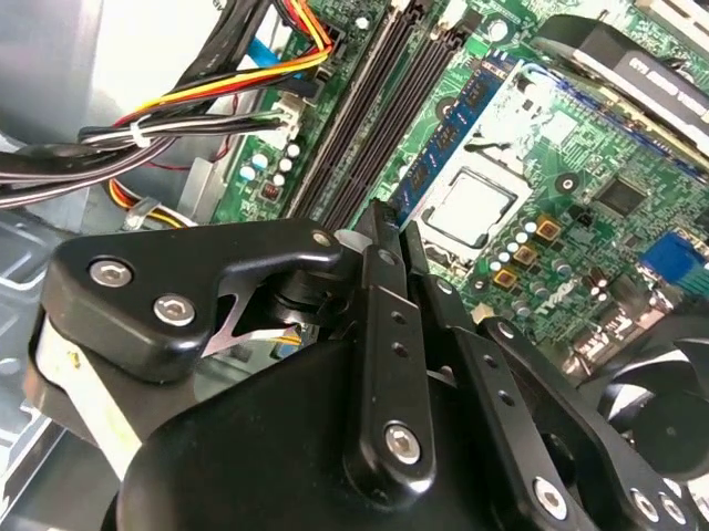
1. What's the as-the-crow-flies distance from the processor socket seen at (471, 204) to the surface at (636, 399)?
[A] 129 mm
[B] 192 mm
[A] 129 mm
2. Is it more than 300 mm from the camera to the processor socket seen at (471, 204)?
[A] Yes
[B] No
[B] No
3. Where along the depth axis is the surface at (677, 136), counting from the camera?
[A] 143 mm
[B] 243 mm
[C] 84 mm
[A] 143 mm
